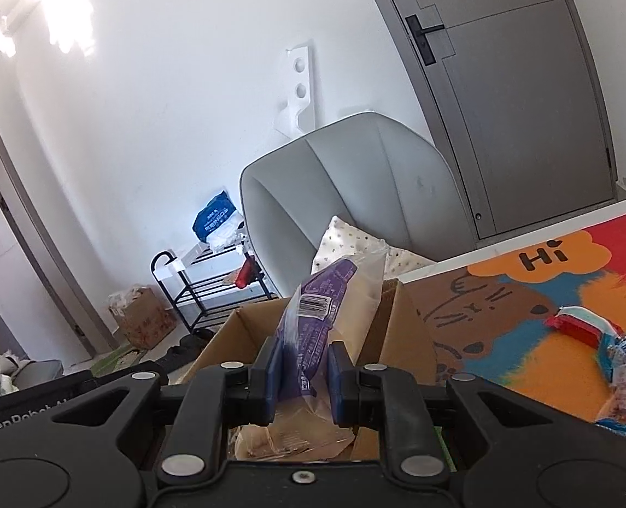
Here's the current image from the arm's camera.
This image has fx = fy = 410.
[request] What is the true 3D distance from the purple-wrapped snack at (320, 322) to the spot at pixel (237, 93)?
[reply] 188 centimetres
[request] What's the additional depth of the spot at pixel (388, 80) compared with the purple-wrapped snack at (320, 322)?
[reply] 150 centimetres
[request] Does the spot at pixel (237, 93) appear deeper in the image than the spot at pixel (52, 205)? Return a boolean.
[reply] false
